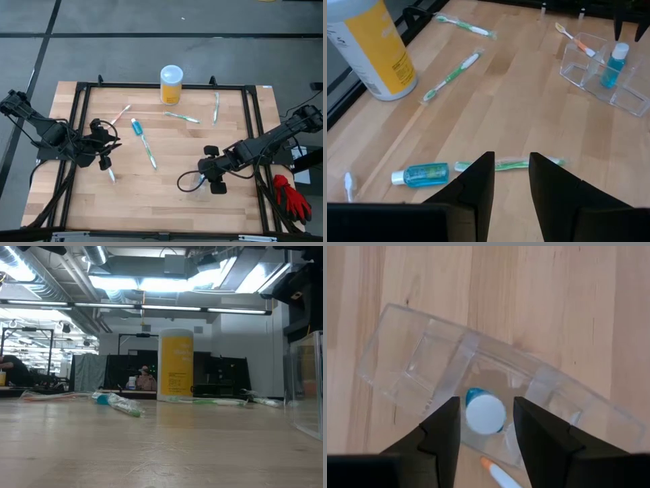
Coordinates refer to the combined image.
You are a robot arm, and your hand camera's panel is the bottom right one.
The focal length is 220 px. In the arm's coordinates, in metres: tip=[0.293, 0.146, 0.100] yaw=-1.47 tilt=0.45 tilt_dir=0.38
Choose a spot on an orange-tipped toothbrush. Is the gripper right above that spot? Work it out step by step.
Orange-tipped toothbrush: at (498, 475)
Going straight down, the gripper lands at: (490, 406)
Error right in the image ≈ 0.003 m
Error up in the image ≈ -0.078 m
Image right, in the arm's axes = (cos(yaw), sin(yaw)) = (cos(-1.47), sin(-1.47)) = (0.101, -0.995)
Image up, in the arm's axes = (-sin(yaw), cos(yaw)) = (0.995, 0.101)
Move = error right * image right + error up * image up = 0.003 * (0.101, -0.995) + (-0.078) * (0.995, 0.101) = (-0.077, -0.011) m
Goal = tip + move = (0.293, 0.146) + (-0.077, -0.011) = (0.216, 0.135) m
Length of the move = sqrt((-0.077)^2 + (-0.011)^2) = 0.078 m
Lined up (within 0.02 m)? 0.078 >= 0.02, so no
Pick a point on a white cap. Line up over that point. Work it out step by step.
White cap: at (485, 413)
Going straight down, the gripper lands at: (490, 406)
Error right in the image ≈ -0.002 m
Error up in the image ≈ -0.003 m
Image right, in the arm's axes = (cos(yaw), sin(yaw)) = (cos(-1.47), sin(-1.47)) = (0.101, -0.995)
Image up, in the arm's axes = (-sin(yaw), cos(yaw)) = (0.995, 0.101)
Move = error right * image right + error up * image up = -0.002 * (0.101, -0.995) + (-0.003) * (0.995, 0.101) = (-0.003, 0.002) m
Goal = tip + move = (0.293, 0.146) + (-0.003, 0.002) = (0.290, 0.148) m
Length of the move = sqrt((-0.003)^2 + 0.002^2) = 0.004 m
Lined up already (within 0.02 m)? 0.004 < 0.02, so yes
